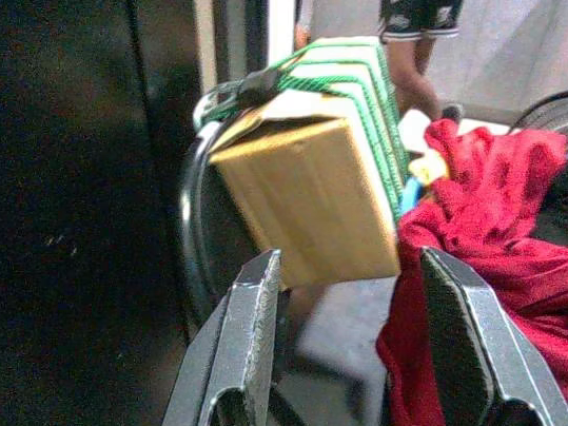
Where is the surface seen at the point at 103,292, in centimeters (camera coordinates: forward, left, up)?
(35.4, 14.6, -6.5)

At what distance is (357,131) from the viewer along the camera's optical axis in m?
0.317

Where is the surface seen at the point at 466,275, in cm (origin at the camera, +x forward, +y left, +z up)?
(9.0, -3.9, -1.3)

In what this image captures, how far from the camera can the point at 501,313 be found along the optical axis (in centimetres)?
8.0

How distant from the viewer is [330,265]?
38.0 cm

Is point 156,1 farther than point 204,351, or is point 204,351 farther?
point 156,1

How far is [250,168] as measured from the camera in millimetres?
333

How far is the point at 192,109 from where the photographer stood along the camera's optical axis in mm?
445

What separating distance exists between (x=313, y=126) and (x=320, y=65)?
4.35 inches

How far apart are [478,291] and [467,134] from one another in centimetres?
45.4

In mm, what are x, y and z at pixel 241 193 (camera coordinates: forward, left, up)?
(349, 33, 16)

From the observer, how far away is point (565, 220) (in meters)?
0.482

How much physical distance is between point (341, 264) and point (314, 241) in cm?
3.4

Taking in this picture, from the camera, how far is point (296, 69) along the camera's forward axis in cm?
39.1

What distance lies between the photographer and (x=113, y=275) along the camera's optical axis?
36.2 cm

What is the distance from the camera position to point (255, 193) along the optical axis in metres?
0.346

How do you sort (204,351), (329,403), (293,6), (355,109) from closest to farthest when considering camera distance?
(204,351), (355,109), (329,403), (293,6)

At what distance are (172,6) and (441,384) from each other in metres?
0.391

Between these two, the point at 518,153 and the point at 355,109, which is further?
the point at 518,153

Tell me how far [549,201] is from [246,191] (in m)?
0.364

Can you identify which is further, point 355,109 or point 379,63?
point 379,63

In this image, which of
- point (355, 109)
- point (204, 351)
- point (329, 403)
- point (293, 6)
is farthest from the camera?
point (293, 6)
